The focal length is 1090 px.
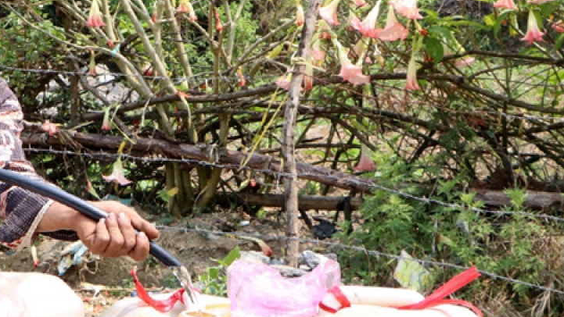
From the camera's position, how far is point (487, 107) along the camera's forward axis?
6.30m

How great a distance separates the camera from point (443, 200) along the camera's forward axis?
6.17m

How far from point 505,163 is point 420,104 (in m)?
0.58

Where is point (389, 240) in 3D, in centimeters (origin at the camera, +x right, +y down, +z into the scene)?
(58, 44, 595)

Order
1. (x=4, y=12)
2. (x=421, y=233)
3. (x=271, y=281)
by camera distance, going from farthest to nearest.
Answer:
1. (x=4, y=12)
2. (x=421, y=233)
3. (x=271, y=281)

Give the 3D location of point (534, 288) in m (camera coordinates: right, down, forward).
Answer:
(1.29, 0.67, 5.74)

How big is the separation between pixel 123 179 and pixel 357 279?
1.39 metres

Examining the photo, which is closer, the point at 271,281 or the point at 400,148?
the point at 271,281

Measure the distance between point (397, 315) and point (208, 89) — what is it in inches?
190

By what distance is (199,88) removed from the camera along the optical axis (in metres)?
7.02

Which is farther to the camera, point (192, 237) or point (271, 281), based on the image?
point (192, 237)

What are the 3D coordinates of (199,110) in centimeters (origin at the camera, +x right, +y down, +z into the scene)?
(-51, -30, 681)

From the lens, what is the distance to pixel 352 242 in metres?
6.12

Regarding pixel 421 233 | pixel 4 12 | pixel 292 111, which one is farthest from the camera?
pixel 4 12

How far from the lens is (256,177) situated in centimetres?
702

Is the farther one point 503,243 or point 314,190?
point 314,190

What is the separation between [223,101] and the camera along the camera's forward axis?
6577mm

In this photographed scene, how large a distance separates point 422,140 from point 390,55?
541 mm

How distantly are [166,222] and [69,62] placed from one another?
4.28 feet

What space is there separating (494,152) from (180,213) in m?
2.11

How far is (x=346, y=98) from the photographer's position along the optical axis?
6.51m

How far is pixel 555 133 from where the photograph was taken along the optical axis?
637 centimetres

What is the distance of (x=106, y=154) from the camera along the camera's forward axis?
6809mm
